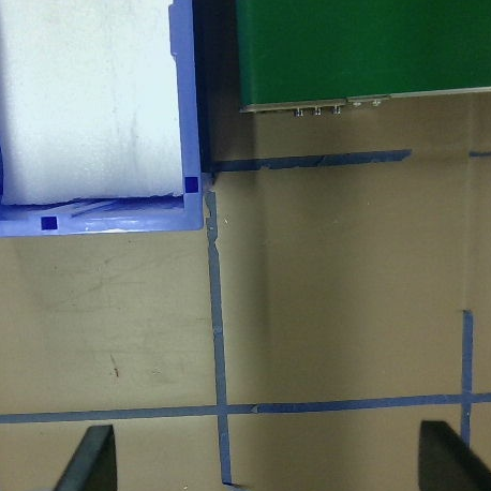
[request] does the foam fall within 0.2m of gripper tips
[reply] Nope.
